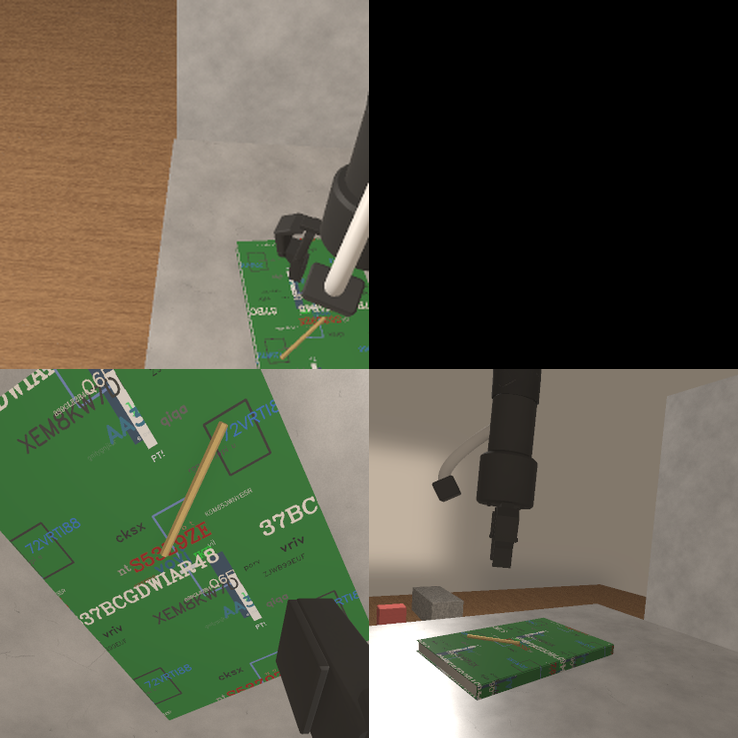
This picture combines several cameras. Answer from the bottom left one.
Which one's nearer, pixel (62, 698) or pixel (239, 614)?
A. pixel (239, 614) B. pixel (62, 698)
A. pixel (239, 614)
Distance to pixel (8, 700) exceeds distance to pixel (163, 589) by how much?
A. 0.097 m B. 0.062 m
B. 0.062 m
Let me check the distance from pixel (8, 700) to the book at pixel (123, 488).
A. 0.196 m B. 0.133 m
A. 0.196 m
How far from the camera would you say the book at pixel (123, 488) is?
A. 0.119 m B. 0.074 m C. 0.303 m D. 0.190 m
D. 0.190 m
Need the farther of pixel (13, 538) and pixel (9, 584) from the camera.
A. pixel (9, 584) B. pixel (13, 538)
A. pixel (9, 584)
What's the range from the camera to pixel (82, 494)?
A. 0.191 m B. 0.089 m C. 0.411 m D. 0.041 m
A. 0.191 m
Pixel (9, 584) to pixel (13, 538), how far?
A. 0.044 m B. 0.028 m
A. 0.044 m
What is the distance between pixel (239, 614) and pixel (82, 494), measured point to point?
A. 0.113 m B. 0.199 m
A. 0.113 m
